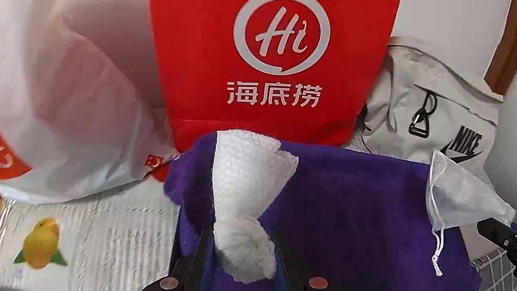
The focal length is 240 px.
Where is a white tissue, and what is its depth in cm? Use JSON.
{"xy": [251, 170], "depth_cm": 12.4}
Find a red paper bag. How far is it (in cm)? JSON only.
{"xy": [273, 7], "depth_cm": 16.4}
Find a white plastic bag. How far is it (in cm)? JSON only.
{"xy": [46, 118], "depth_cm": 13.3}
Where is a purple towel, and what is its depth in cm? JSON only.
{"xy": [350, 211], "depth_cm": 25.6}
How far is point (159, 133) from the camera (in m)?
0.29
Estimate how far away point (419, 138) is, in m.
0.26
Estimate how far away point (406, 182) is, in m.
0.27
